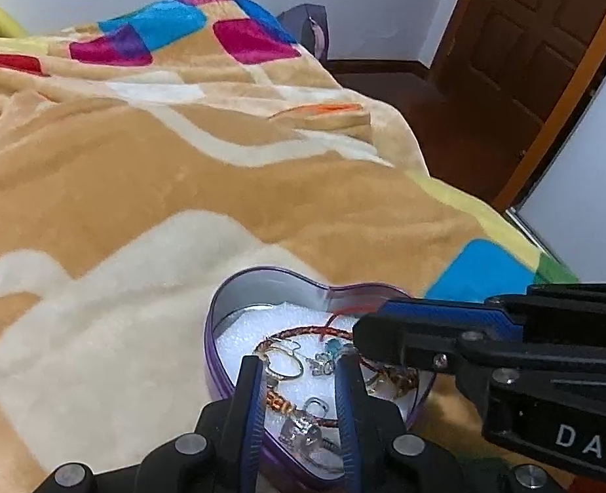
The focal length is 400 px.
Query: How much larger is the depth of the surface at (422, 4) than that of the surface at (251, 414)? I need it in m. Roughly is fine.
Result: 1.62
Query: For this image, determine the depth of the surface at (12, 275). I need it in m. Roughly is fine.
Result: 0.17
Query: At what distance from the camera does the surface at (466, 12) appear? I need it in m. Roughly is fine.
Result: 1.65
